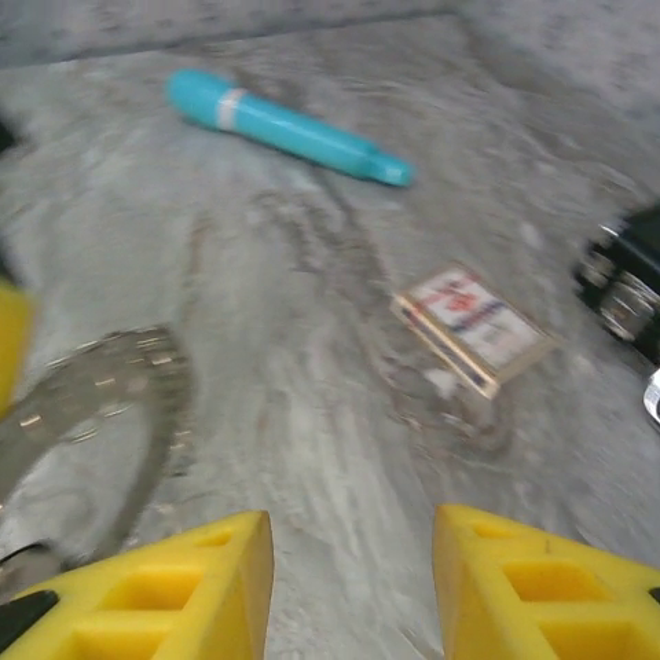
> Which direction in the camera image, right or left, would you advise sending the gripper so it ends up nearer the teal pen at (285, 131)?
left
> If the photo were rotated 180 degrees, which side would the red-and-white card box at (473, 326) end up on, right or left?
left
